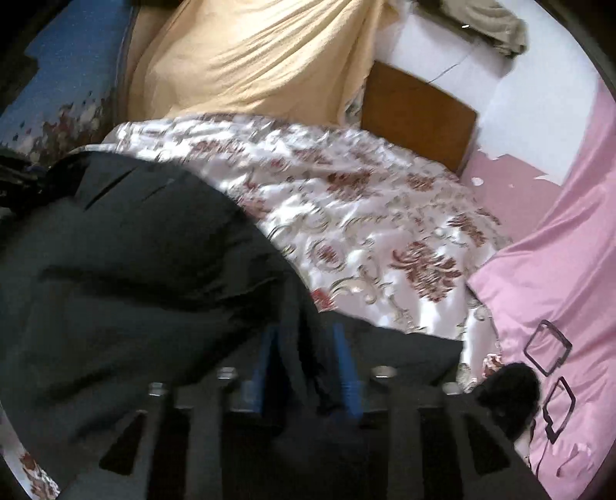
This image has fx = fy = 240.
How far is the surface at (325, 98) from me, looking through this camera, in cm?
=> 100.3 centimetres.
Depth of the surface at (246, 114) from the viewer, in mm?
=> 762 millimetres.
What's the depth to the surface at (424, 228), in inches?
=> 21.0 inches.
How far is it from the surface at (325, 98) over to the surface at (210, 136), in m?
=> 0.792 metres.
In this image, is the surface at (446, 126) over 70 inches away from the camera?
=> No.
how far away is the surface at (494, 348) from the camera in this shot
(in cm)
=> 27.8 centimetres.
